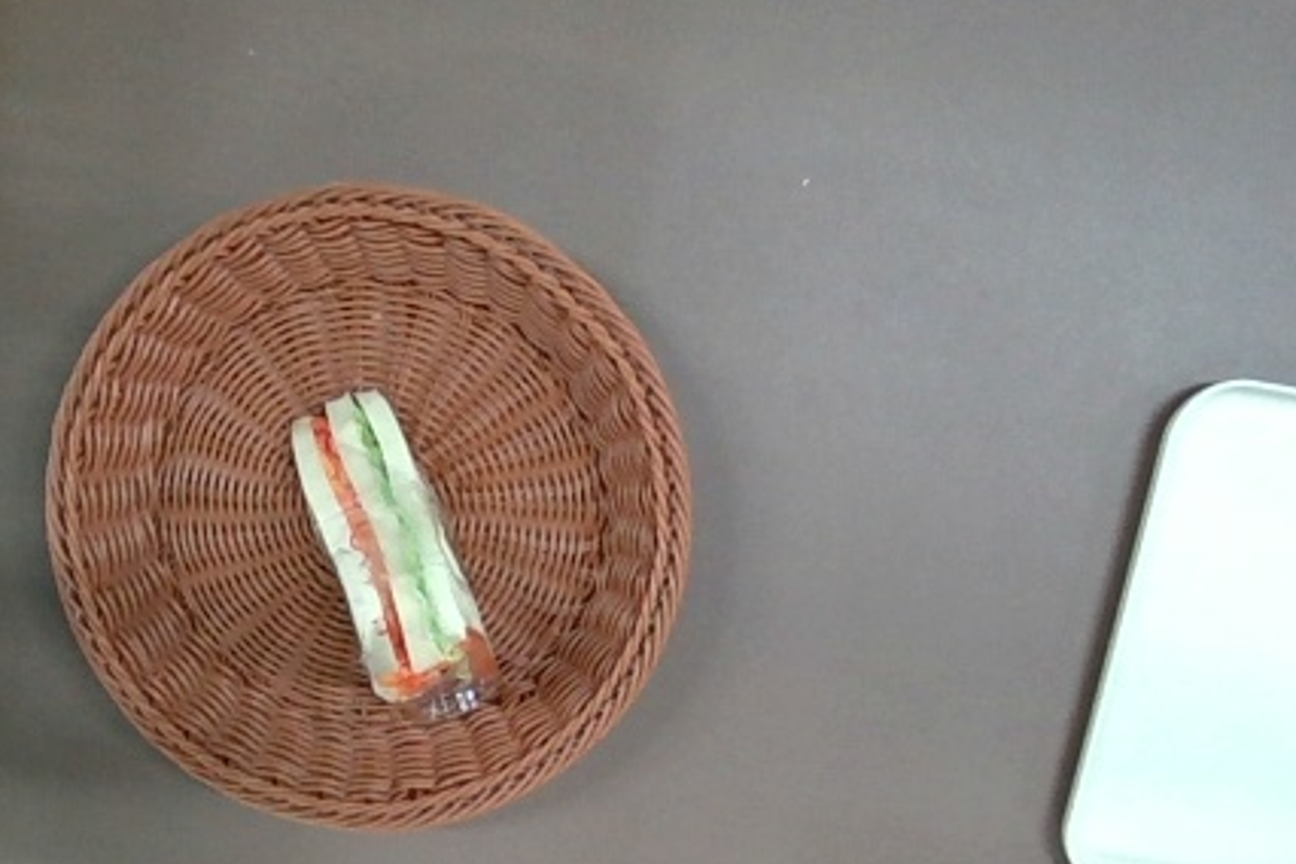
Real dimensions only: which is smaller, the small triangular wedge sandwich or the round reddish-brown woven wicker basket at (171, 351)?
Answer: the small triangular wedge sandwich
Which horizontal direction does the round reddish-brown woven wicker basket at (171, 351) take toward the small triangular wedge sandwich in this image, right or left?
Answer: right
To get to the round reddish-brown woven wicker basket at (171, 351), what vertical direction in the photo does the small triangular wedge sandwich need to move in?
Answer: up
